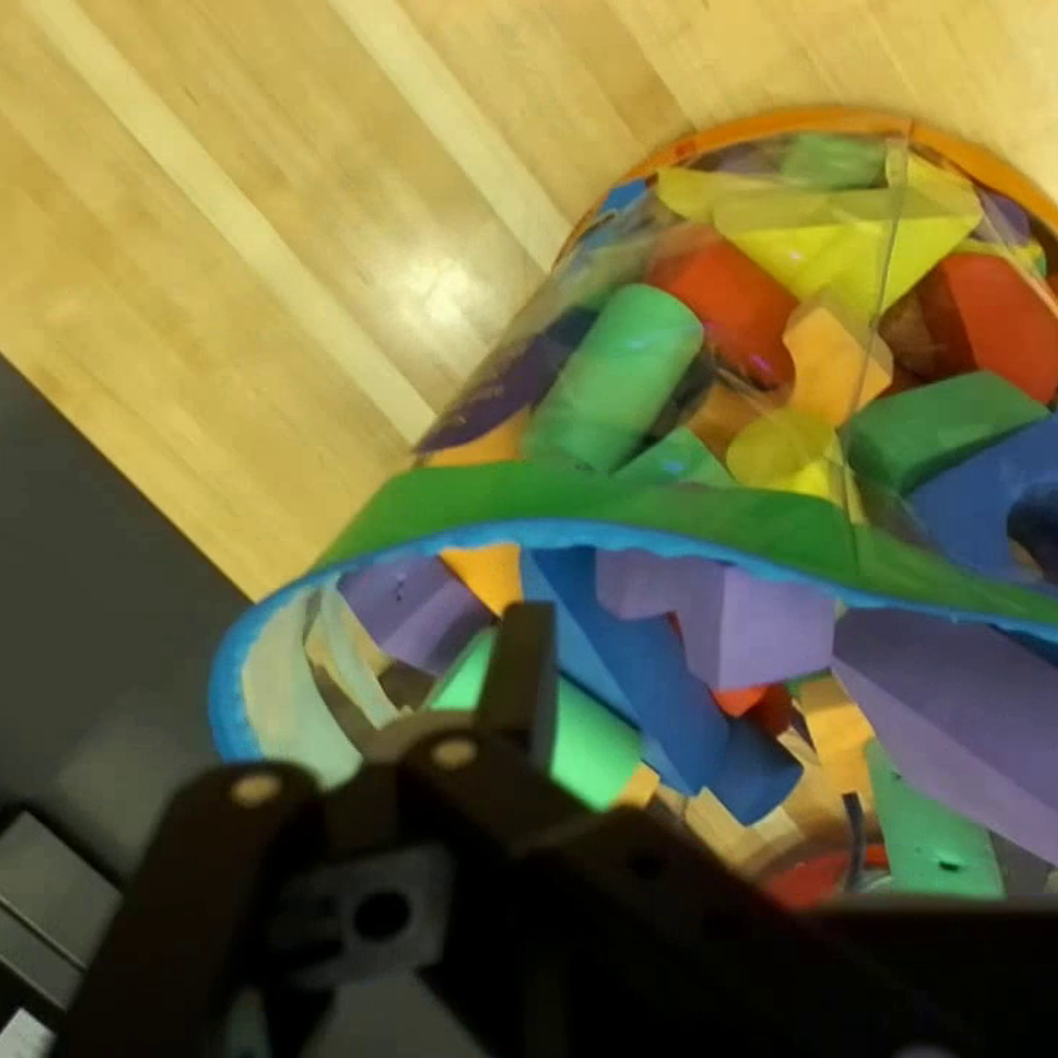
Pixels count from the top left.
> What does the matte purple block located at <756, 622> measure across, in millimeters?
42 mm
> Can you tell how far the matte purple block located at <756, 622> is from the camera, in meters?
0.29 m
